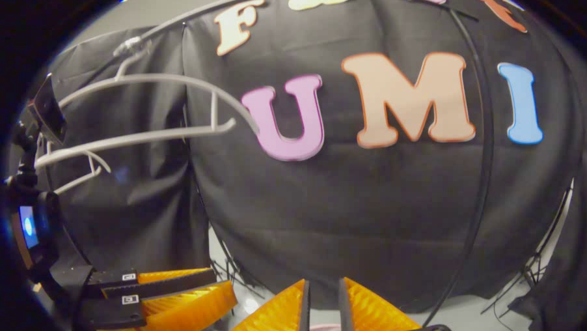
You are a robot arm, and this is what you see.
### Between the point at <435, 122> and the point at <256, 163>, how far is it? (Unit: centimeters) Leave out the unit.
61.5

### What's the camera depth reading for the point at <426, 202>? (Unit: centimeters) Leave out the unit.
53.0

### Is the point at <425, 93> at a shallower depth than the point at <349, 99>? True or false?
True.

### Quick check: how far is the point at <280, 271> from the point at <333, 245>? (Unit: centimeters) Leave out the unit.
30.8

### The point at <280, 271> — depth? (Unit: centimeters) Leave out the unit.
79.9

